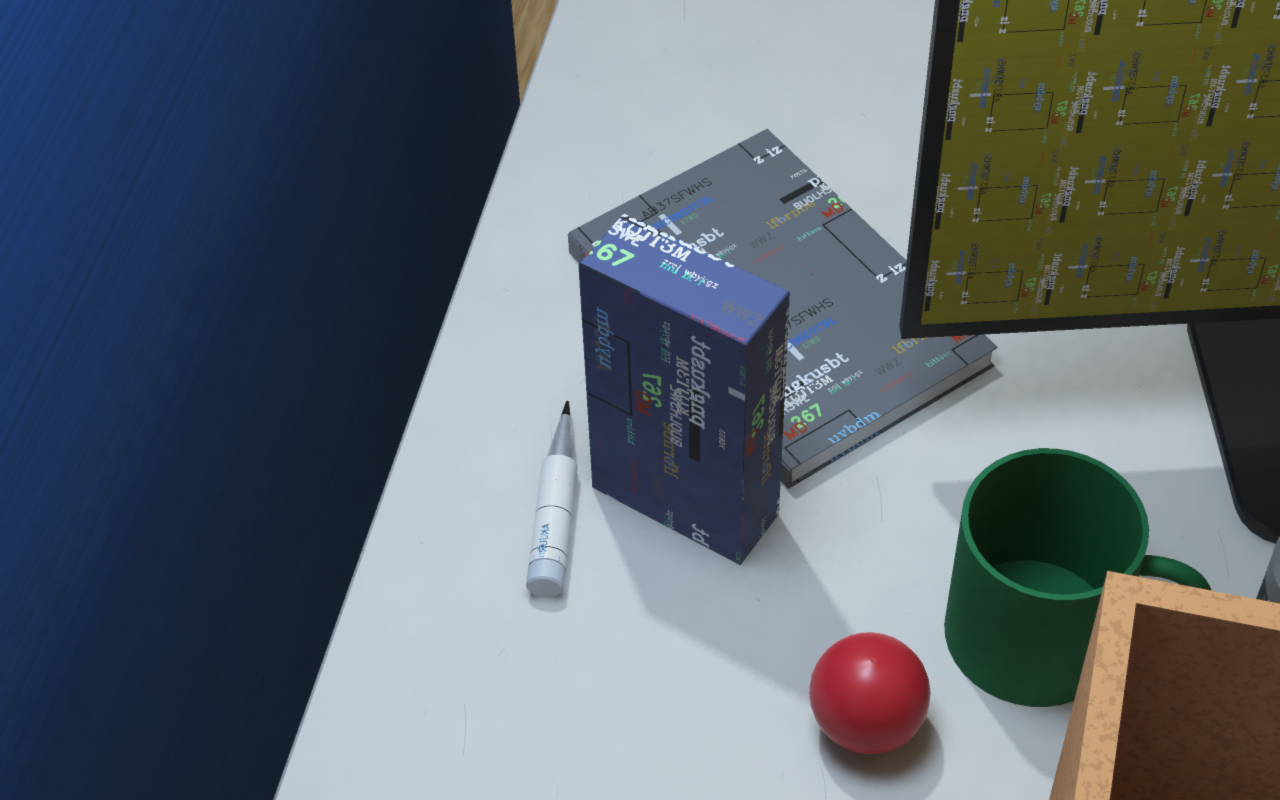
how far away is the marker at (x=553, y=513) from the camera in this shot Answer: Around 112.8 centimetres
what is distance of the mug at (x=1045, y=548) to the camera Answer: Around 111.2 centimetres
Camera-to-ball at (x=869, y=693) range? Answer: Around 102.0 centimetres
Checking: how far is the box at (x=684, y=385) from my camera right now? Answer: Around 104.3 centimetres
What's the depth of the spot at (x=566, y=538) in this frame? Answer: Around 112.5 centimetres
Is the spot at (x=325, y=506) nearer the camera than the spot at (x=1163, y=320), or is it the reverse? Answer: The spot at (x=1163, y=320)
